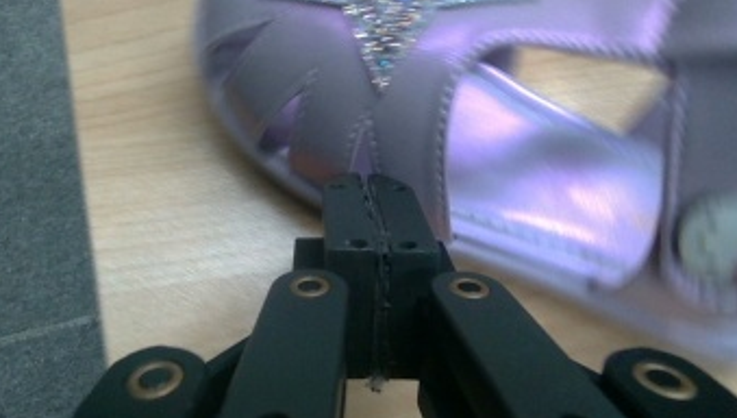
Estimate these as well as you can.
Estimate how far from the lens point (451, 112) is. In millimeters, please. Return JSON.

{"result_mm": 114}

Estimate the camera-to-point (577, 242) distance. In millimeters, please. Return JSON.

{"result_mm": 118}

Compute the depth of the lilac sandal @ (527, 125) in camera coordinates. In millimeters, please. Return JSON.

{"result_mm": 119}

